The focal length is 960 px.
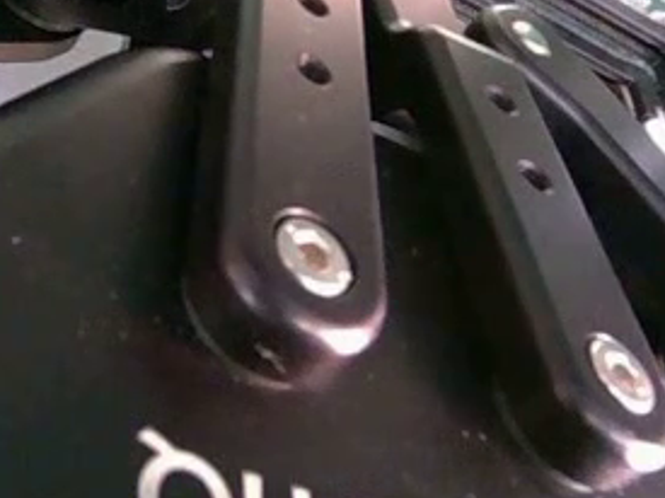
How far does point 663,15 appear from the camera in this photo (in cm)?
17.5

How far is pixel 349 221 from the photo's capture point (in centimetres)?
8.3

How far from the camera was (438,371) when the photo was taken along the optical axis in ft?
0.28

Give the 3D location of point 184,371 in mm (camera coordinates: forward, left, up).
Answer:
(70, 11, -9)

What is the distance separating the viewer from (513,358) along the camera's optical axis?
0.09 meters

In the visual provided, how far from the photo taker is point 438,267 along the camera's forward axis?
0.313ft

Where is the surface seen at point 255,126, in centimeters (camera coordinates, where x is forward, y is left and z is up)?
(8.4, 0.7, 1.1)

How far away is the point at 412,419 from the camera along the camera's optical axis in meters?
0.08

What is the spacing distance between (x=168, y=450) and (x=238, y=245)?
1.7cm

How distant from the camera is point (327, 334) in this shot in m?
0.07

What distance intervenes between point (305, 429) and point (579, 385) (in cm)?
2.4

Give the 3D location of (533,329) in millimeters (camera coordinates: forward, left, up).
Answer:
(86, -17, -7)

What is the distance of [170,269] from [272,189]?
0.036 ft

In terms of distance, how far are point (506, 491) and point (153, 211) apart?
3.5 cm

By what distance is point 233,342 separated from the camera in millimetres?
72

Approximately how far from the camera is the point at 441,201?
10.4cm

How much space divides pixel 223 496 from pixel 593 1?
132 millimetres
